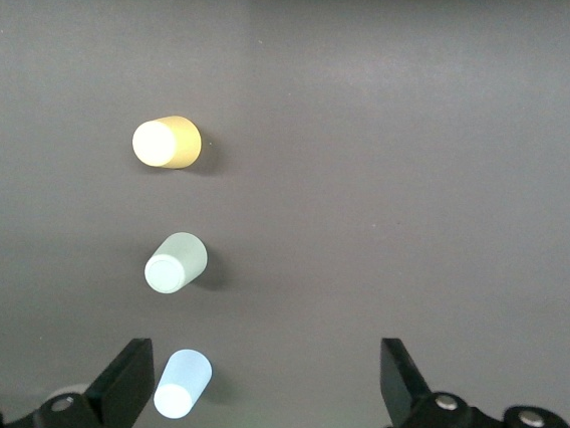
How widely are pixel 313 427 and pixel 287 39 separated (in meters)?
0.62

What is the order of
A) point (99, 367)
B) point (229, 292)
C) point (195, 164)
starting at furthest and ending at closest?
point (99, 367)
point (229, 292)
point (195, 164)

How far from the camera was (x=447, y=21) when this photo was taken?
1.702 ft

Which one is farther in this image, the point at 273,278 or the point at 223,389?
the point at 223,389

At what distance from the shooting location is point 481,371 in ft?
2.04

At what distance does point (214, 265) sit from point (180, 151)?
0.630ft

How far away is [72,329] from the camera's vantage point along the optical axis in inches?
25.44

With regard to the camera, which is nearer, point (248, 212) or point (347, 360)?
point (248, 212)

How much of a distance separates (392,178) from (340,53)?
0.19 meters

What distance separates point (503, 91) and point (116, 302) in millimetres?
664

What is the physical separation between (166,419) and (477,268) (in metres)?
0.58

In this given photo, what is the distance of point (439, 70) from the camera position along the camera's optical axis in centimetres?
53.2

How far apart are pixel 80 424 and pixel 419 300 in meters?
0.58

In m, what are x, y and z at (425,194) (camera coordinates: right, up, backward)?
(0.206, 0.029, -0.568)

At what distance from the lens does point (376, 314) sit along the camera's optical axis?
61.1cm

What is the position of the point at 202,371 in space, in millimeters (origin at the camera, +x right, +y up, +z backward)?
(-133, -252, -620)

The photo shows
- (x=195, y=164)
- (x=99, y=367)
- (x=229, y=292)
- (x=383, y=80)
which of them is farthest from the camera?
(x=99, y=367)

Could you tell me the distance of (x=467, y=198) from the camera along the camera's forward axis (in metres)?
0.57

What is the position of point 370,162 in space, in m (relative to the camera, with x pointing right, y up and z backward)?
(0.124, 0.075, -0.563)

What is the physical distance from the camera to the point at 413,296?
0.60 metres

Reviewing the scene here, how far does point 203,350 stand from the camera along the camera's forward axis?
2.103 feet

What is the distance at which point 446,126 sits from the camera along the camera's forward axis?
1.793ft
